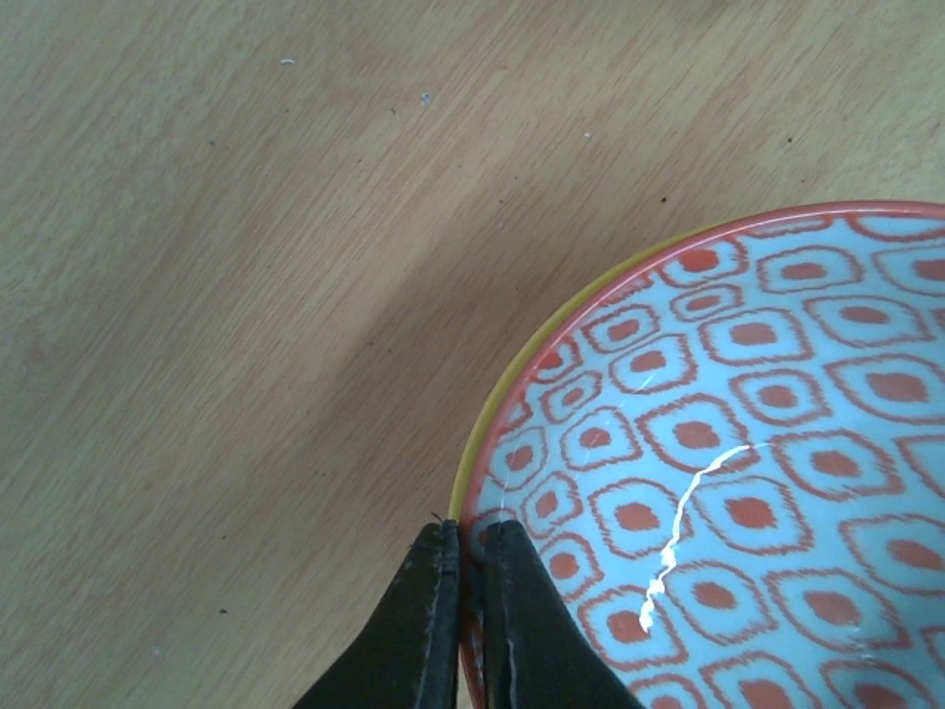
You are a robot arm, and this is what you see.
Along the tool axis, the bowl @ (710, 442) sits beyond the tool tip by 3 centimeters.
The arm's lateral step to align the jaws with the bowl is 5 centimeters to the right.
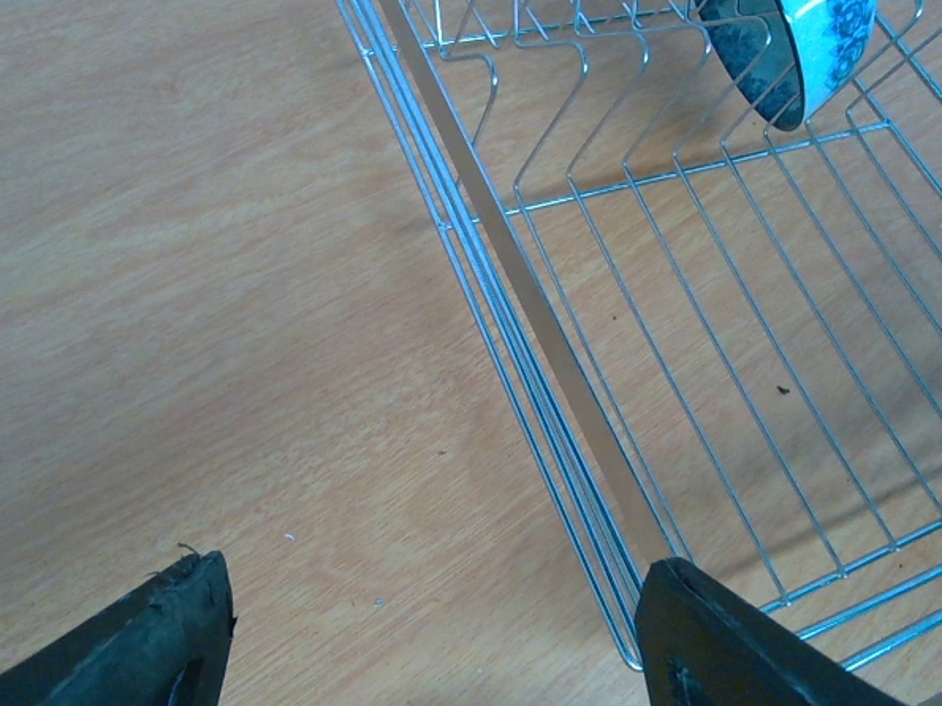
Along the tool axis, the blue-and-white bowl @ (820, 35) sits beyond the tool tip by 22 centimeters.
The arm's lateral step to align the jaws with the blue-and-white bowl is 16 centimeters to the right.
